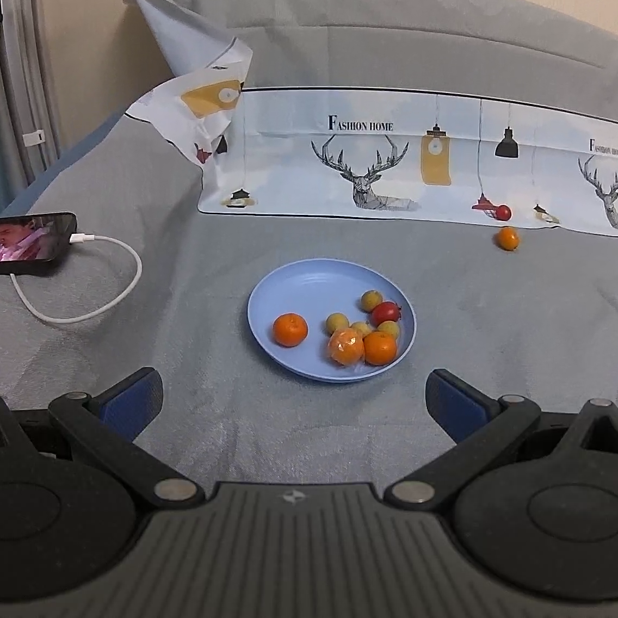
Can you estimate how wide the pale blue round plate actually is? 19.3 centimeters
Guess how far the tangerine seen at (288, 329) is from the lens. 42.9 centimeters
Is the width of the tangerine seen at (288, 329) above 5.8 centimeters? no
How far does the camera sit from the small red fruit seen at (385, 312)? 46.4 centimeters
